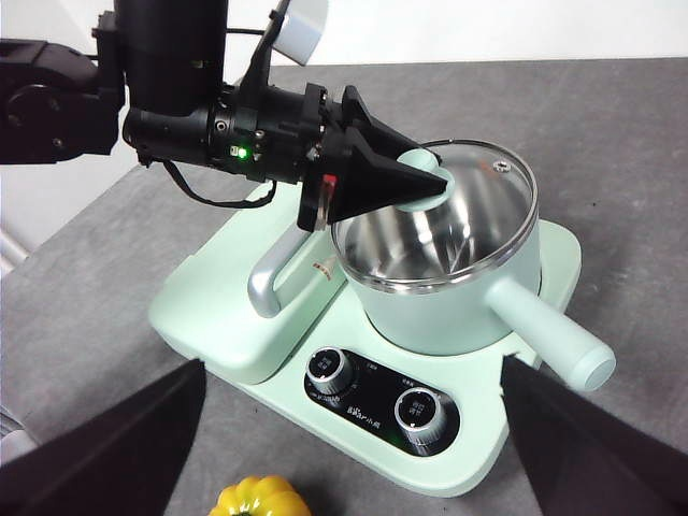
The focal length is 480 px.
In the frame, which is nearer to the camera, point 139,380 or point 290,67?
point 139,380

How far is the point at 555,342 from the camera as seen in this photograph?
0.938 ft

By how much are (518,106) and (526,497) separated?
0.50 m

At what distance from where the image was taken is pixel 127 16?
0.25 metres

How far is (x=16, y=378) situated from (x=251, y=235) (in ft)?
1.22

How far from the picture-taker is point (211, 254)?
0.50 metres

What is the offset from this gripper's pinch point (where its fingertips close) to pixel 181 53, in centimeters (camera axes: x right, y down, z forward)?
(-9.4, -14.0, 14.1)

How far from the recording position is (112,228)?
0.78 m

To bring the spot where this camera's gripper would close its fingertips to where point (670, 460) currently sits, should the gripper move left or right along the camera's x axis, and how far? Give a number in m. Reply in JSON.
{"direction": "right", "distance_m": 0.048}

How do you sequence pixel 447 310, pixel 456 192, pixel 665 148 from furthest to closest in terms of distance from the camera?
1. pixel 665 148
2. pixel 456 192
3. pixel 447 310

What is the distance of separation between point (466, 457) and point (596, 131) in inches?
17.23

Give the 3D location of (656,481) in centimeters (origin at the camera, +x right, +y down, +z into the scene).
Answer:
(4.4, 3.2, 6.9)

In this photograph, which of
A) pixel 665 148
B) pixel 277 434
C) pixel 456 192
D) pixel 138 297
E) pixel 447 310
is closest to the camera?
pixel 447 310

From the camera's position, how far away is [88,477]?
77 mm

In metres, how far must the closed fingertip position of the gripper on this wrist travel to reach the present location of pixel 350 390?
0.26

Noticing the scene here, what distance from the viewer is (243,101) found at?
0.29m

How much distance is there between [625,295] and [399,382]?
0.22 m

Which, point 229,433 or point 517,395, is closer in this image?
point 517,395

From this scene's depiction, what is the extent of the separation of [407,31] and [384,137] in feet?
1.82

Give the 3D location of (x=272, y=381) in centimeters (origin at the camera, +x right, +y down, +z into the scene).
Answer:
(-6.7, 10.5, 40.8)

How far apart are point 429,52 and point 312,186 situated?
617 millimetres

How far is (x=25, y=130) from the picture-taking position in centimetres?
27.2

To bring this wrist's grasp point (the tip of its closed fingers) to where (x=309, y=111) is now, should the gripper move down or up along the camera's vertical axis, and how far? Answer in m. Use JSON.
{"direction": "up", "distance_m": 0.121}

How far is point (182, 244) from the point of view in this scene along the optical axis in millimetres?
688

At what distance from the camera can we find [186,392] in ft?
0.36

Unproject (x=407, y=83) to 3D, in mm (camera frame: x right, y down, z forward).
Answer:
(92, -288, 806)
